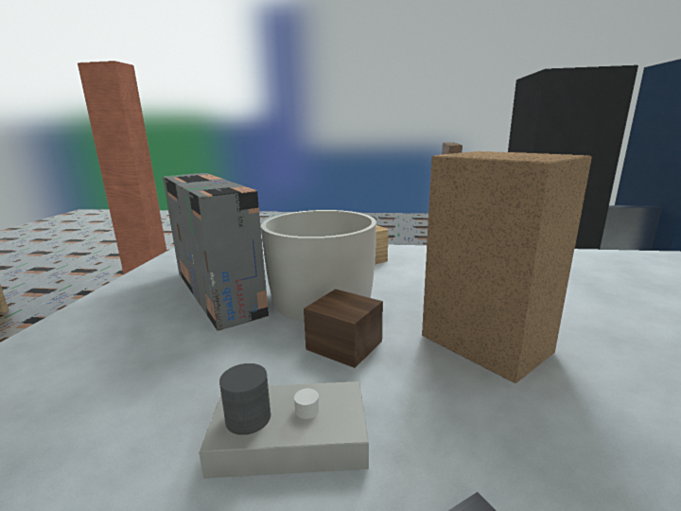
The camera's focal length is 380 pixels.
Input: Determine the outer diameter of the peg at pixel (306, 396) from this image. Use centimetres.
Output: 1.3
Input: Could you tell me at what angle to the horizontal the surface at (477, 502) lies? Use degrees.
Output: 0
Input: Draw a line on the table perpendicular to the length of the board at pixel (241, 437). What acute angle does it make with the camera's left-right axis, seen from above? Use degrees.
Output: 88
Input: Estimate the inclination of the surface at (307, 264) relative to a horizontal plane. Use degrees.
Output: 88
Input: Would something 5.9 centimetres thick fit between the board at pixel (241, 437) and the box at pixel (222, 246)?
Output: Yes
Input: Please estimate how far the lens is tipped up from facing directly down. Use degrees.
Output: 71
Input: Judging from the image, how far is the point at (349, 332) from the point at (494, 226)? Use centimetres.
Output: 12.0
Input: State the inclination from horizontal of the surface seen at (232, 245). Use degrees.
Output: 90
